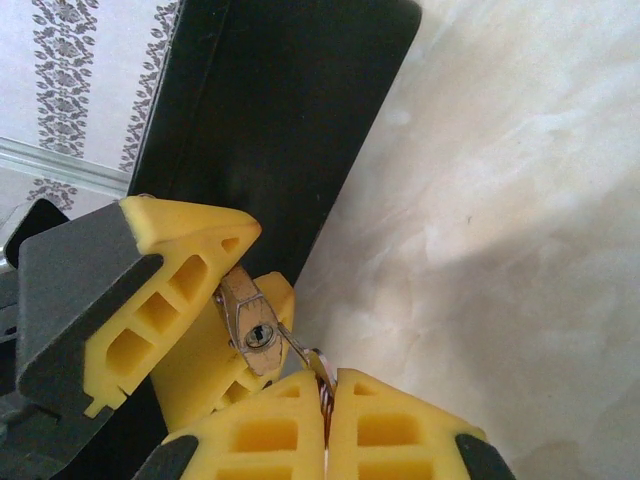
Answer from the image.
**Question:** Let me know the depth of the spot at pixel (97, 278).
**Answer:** 9.3 centimeters.

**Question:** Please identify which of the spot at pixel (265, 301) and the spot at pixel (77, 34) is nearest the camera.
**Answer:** Closer: the spot at pixel (265, 301)

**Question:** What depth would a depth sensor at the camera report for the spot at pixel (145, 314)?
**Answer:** It's roughly 10.1 centimeters from the lens.

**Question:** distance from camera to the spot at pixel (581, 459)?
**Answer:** Around 7.5 centimeters.

